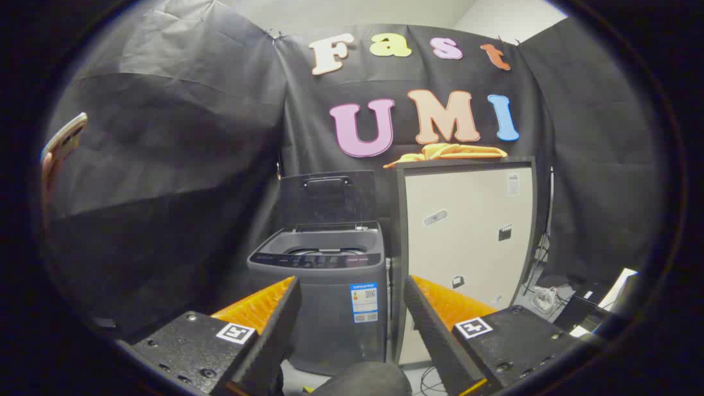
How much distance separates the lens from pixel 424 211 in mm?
398

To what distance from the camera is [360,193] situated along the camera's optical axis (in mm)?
724

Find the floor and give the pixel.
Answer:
(545,313)

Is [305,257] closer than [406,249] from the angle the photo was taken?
No

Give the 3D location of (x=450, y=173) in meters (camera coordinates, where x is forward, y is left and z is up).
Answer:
(0.386, -0.195, 0.055)

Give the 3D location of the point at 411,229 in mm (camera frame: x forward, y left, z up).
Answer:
(404, -118, -71)

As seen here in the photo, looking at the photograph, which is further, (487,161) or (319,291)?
(319,291)

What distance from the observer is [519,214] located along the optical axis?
1.266 feet

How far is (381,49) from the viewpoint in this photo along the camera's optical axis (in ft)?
2.76

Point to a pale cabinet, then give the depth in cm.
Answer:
(469,239), 40.0 cm

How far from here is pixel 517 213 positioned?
386 millimetres

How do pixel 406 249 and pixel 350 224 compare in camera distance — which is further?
pixel 350 224

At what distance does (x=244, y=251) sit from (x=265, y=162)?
0.42 metres

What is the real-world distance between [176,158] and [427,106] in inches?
38.83

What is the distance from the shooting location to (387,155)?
0.91m

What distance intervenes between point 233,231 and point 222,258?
0.12m

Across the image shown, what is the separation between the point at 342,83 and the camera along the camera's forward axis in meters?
0.89

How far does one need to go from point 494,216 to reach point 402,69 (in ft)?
2.96

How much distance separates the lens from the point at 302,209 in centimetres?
75.3
